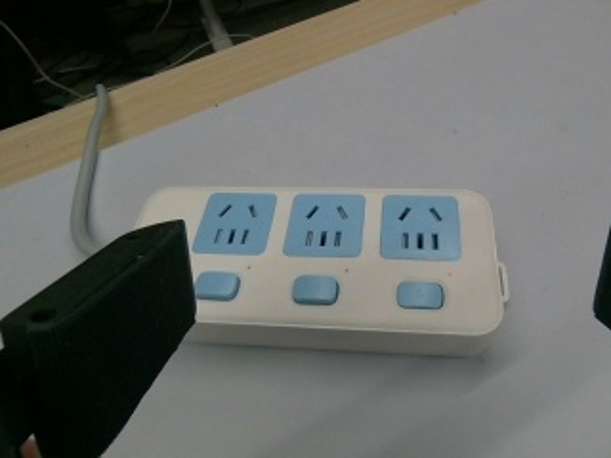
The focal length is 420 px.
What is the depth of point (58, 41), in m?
1.522
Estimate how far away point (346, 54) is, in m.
0.305
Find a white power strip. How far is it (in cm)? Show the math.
Position in the image: (342, 260)
Edge pixels: (320, 349), (322, 190)
Apparent size = √((322 − 320)² + (349 − 190)²) = 159 px
Real size ≈ 7.2 cm
Distance from the camera = focal length × real size ÷ apparent size = 420 × 7.2 ÷ 159 = 19.0 cm
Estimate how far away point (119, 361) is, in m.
0.067
